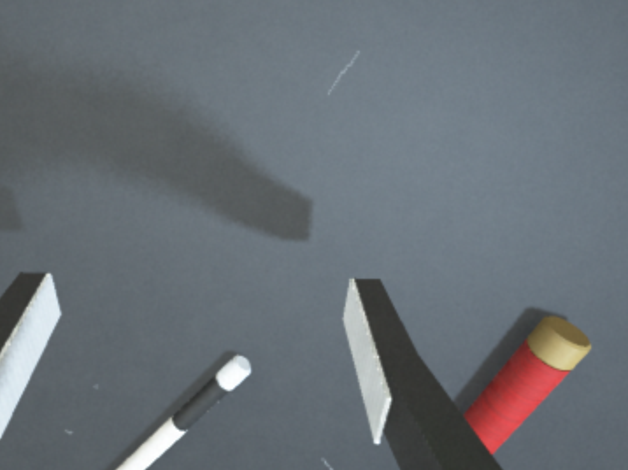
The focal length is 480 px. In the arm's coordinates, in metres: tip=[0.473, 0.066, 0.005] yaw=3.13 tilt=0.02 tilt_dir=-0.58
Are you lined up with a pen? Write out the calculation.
Pen: at (178, 425)
Going straight down, the gripper lands at: (211, 235)
Offset right in the picture ≈ -0.014 m
Offset up in the picture ≈ -0.089 m
Picture right, in the arm's axes = (cos(yaw), sin(yaw)) = (cos(3.13), sin(3.13)) = (-1.000, 0.012)
Picture up, in the arm's axes = (-sin(yaw), cos(yaw)) = (-0.012, -1.000)
Move = offset right × picture right + offset up × picture up = -0.014 × (-1.000, 0.012) + (-0.089) × (-0.012, -1.000) = (0.015, 0.089) m
New position = tip + move = (0.473, 0.066) + (0.015, 0.089) = (0.488, 0.155) m
Length of the move = √(0.015² + 0.089²) = 0.090 m
Lined up (within 0.02 m)? 0.090 ≥ 0.02, so no
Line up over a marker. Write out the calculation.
Marker: at (527, 379)
Going straight down, the gripper lands at: (211, 235)
Offset right in the picture ≈ 0.116 m
Offset up in the picture ≈ -0.050 m
Picture right, in the arm's axes = (cos(yaw), sin(yaw)) = (cos(3.13), sin(3.13)) = (-1.000, 0.012)
Picture up, in the arm's axes = (-sin(yaw), cos(yaw)) = (-0.012, -1.000)
Move = offset right × picture right + offset up × picture up = 0.116 × (-1.000, 0.012) + (-0.050) × (-0.012, -1.000) = (-0.115, 0.051) m
New position = tip + move = (0.473, 0.066) + (-0.115, 0.051) = (0.358, 0.117) m
Length of the move = √((-0.115)² + 0.051²) = 0.126 m
Lined up to begin with (within 0.02 m)? 0.126 ≥ 0.02, so no
